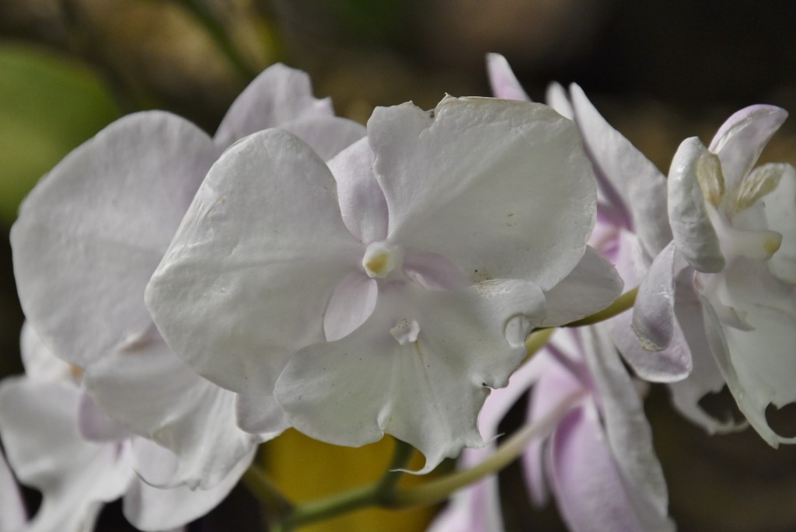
true length of the white petal near (413, 369) = 2 inches
camera-to-white petal near (413, 369) distance = 8 inches
the green stem near (485, 467) z distance from camera = 11 inches
